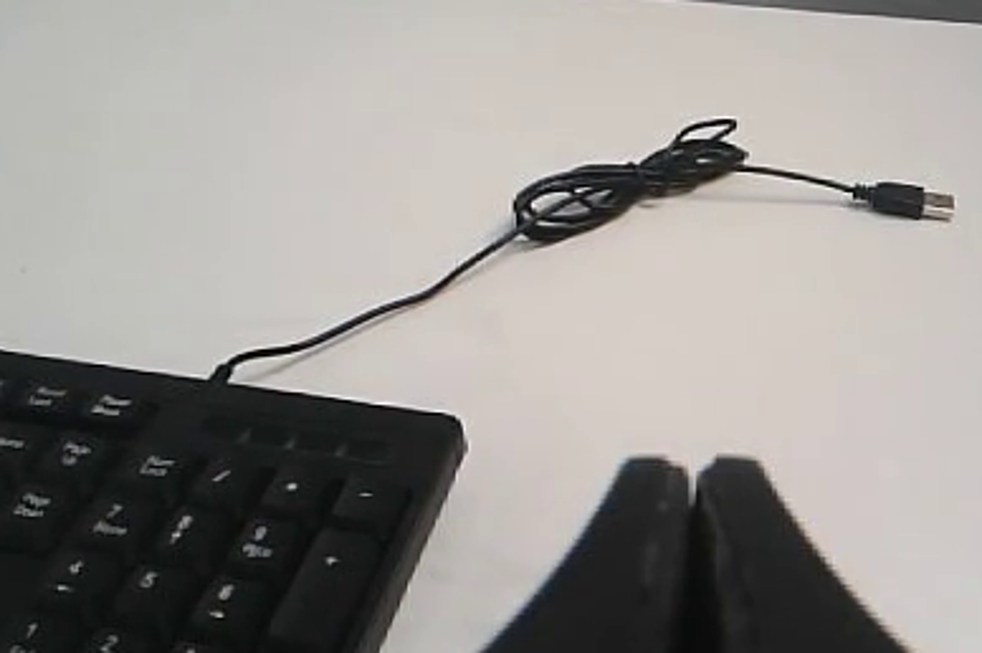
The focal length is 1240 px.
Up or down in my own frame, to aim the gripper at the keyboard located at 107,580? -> Down.
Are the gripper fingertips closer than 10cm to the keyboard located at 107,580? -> No.
